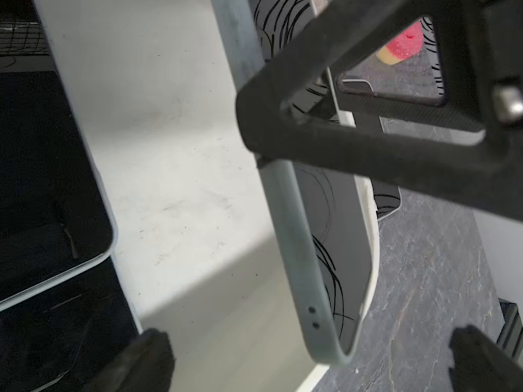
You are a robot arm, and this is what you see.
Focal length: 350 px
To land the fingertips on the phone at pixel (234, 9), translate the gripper 0.021 m to the left, 0.076 m up and 0.043 m forward.
